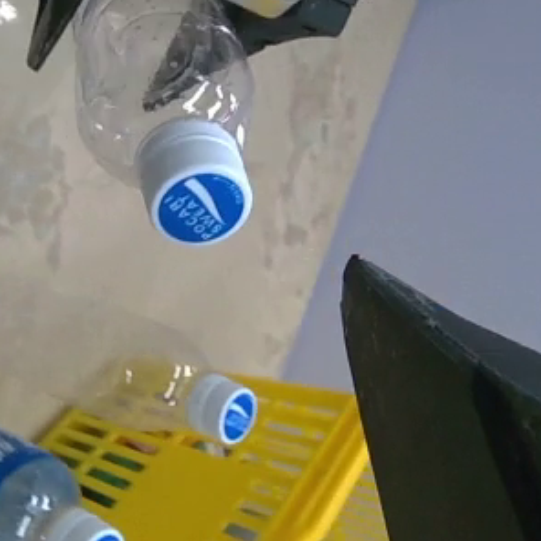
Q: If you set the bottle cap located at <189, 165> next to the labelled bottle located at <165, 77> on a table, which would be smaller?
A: the bottle cap
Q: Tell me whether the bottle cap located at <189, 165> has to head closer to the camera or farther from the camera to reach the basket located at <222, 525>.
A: farther
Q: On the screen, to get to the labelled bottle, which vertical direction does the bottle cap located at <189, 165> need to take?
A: up
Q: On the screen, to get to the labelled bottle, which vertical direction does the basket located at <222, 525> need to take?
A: up
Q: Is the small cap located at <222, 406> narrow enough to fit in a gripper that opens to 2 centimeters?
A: no
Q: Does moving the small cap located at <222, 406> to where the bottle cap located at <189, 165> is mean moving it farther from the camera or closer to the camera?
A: closer
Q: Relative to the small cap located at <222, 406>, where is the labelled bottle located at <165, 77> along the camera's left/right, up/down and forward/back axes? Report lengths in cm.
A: left 3 centimeters / up 14 centimeters / back 14 centimeters
